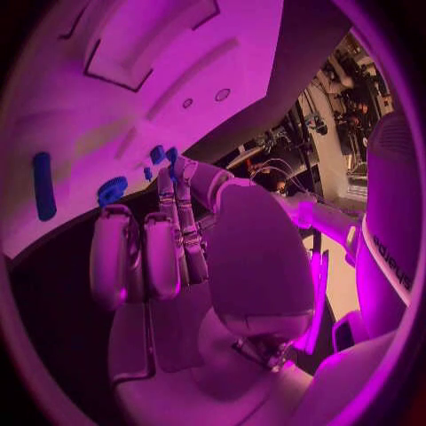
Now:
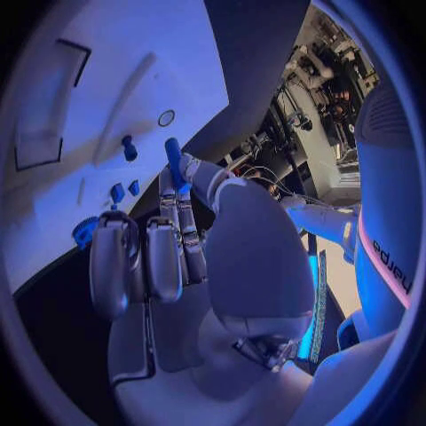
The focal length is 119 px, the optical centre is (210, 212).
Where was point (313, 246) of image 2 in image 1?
[318, 244]
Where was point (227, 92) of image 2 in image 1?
[268, 85]
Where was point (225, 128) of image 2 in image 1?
[255, 116]
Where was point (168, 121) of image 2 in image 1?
[223, 97]
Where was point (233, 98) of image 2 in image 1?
[270, 91]
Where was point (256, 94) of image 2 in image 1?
[287, 92]
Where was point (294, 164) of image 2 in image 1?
[308, 164]
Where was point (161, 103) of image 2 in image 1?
[225, 79]
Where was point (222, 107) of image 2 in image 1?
[259, 97]
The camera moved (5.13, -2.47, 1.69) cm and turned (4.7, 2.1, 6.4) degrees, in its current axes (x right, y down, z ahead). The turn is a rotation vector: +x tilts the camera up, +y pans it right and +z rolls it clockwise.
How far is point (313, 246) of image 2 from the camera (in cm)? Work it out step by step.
Same point in image 1: (318, 244)
Lens distortion: too large to triangulate
Depth ≈ 41.9 cm
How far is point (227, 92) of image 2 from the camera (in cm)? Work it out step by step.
Same point in image 1: (268, 85)
Lens distortion: too large to triangulate
Depth ≈ 15.5 cm
